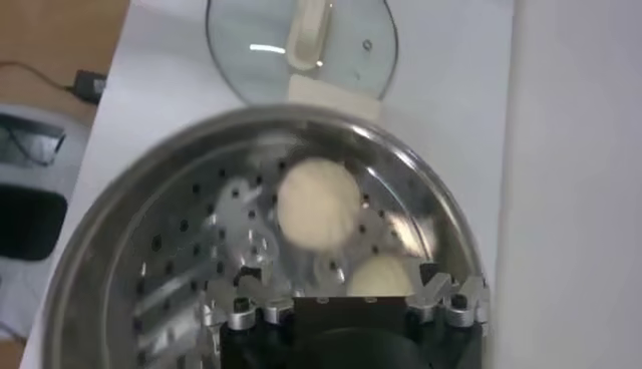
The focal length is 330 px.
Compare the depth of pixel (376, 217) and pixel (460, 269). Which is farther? pixel (376, 217)
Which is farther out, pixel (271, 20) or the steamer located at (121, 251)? pixel (271, 20)
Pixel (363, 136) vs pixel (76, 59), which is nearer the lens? pixel (363, 136)
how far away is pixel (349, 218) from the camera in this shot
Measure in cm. 26.8 cm
